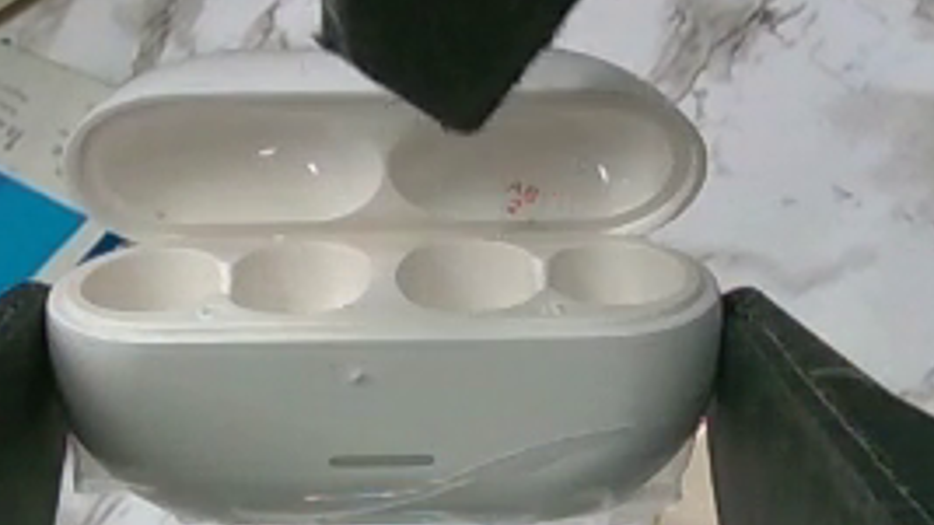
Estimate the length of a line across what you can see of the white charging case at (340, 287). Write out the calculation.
Actual size: about 6.4 cm
Endpoints: (57, 287), (715, 287)
Size in pixels = 715 - 57 = 658 px
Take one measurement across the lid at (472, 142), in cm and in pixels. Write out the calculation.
Actual size: about 6.6 cm
Endpoints: (68, 146), (701, 141)
Size in pixels = sqrt((701 - 68)^2 + (146 - 141)^2) = 633 px
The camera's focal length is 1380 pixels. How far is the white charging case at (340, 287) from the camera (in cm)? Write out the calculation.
Depth = focal length * actual size / size in pixels = 1380 * 6.4 / 658 = 13.4 cm
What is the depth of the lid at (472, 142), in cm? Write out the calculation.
Depth = focal length * actual size / size in pixels = 1380 * 6.6 / 633 = 14.4 cm
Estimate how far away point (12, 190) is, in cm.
40.9
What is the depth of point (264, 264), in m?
0.136
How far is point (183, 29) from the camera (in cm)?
48.7
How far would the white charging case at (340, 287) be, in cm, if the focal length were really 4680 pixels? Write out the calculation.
Depth = focal length * actual size / size in pixels = 4680 * 6.4 / 658 = 45.5 cm
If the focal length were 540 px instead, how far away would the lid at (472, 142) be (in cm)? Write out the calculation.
Depth = focal length * actual size / size in pixels = 540 * 6.6 / 633 = 5.6 cm
